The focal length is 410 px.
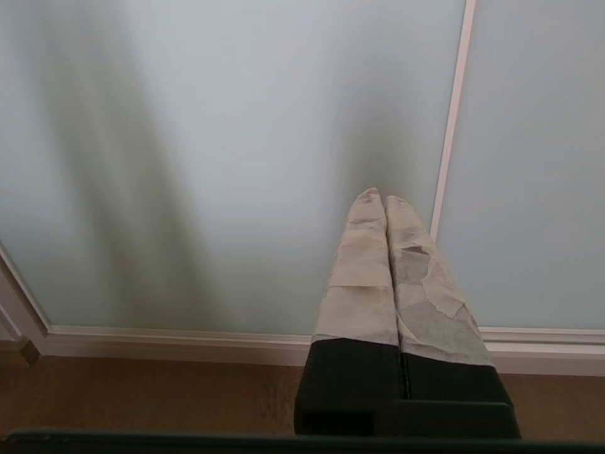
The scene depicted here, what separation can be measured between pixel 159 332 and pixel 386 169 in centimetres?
64.9

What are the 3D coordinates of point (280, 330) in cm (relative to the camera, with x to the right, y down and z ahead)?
(-4.6, 23.0, 91.4)

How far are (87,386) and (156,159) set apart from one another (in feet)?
1.89

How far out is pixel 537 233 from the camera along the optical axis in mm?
678

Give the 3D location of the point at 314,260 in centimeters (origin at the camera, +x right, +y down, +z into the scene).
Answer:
(2.5, 6.4, 77.6)

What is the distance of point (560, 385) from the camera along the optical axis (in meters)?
0.85

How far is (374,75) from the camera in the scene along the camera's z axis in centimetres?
55.9

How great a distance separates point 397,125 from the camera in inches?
23.53

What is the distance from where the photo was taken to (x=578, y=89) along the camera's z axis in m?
0.53

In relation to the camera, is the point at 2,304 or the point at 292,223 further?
the point at 2,304

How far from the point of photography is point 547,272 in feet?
2.37

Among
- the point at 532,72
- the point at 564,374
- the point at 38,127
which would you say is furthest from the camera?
the point at 564,374

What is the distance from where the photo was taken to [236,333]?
3.071 ft

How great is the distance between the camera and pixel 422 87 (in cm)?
56.0

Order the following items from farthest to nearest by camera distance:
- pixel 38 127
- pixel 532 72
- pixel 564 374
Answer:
1. pixel 564 374
2. pixel 38 127
3. pixel 532 72

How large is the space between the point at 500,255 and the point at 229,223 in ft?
1.63

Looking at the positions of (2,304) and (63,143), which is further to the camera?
(2,304)

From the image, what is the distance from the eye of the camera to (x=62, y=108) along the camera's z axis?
653 mm

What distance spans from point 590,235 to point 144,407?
945mm

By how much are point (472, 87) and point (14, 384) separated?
1.10 meters

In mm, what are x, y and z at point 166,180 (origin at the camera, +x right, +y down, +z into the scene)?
(-225, -78, 707)

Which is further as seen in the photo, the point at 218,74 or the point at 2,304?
the point at 2,304

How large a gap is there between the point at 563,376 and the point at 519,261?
0.37 m
